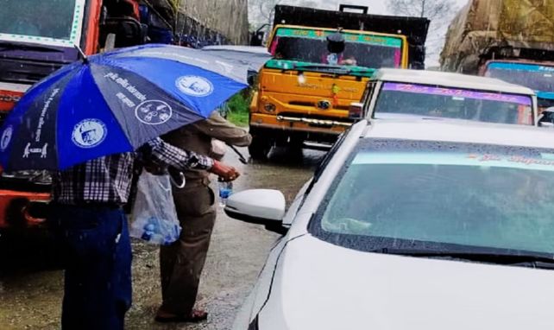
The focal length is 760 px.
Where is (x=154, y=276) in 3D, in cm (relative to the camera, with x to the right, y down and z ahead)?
(-92, 84, 567)

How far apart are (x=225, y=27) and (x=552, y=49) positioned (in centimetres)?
641

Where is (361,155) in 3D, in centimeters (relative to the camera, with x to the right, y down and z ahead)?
(39, -5, 350)

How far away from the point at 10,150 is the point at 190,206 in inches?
61.7

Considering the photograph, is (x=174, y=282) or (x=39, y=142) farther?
(x=174, y=282)

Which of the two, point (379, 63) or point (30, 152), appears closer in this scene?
point (30, 152)

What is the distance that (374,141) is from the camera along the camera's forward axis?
358cm

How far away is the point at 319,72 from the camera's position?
37.3 feet

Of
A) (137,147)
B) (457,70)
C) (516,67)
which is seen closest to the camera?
(137,147)

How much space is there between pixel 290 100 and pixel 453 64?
32.8 feet

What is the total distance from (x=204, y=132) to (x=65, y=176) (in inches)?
57.5

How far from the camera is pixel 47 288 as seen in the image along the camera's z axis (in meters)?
5.23

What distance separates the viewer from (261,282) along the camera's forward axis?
2.82m

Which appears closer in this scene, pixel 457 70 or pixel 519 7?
pixel 519 7

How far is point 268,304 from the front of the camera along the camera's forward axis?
2428mm

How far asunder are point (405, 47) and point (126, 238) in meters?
9.49

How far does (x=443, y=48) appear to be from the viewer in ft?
81.6

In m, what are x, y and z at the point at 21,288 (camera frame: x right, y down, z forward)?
(-1.75, 0.85, 5.20)

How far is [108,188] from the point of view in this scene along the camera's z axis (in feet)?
9.99

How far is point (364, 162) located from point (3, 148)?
1563 mm

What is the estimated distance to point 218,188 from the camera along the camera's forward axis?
6355 mm

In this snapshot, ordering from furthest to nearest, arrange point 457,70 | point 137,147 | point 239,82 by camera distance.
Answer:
point 457,70, point 239,82, point 137,147

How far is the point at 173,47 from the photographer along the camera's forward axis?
3.65 meters
